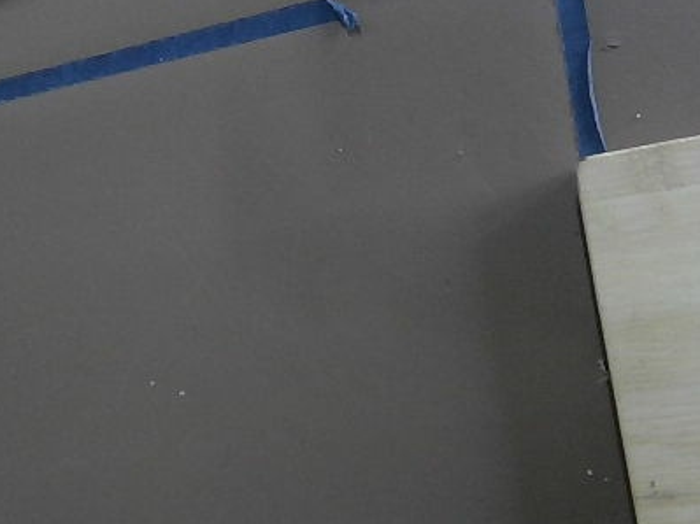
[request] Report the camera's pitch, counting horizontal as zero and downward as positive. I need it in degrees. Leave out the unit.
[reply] 70
